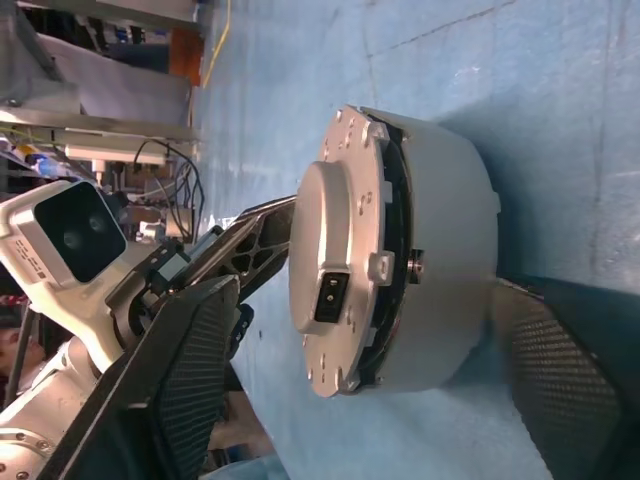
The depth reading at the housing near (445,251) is 8.9cm.
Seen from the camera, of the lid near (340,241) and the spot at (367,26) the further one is the spot at (367,26).
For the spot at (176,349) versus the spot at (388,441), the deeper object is the spot at (388,441).
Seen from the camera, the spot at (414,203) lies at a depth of 8.9cm.
